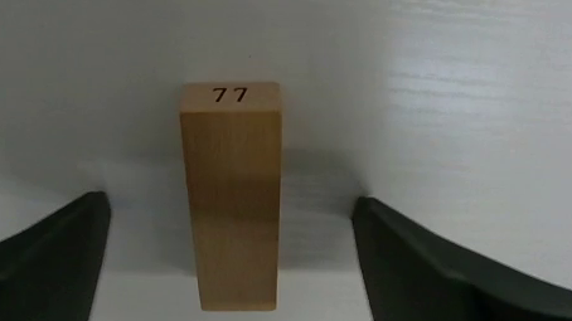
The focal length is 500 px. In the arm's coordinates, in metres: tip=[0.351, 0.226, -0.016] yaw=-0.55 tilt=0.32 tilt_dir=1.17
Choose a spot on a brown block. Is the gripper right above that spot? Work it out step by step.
Brown block: pixel (229, 121)
Spot straight below the gripper: (227, 206)
Gap right in the picture ≈ 0.002 m
Gap up in the picture ≈ 0.037 m
Picture right, in the arm's axes = (cos(yaw), sin(yaw)) = (cos(-0.55), sin(-0.55)) = (0.853, -0.523)
Picture up, in the arm's axes = (-sin(yaw), cos(yaw)) = (0.523, 0.853)
Move = gap right * picture right + gap up * picture up = 0.002 * (0.853, -0.523) + 0.037 * (0.523, 0.853) = (0.021, 0.031) m
Goal = tip + move = (0.351, 0.226) + (0.021, 0.031) = (0.372, 0.257) m
Length of the move = sqrt(0.021^2 + 0.031^2) = 0.037 m
Lined up (within 0.02 m)? 0.037 >= 0.02, so no
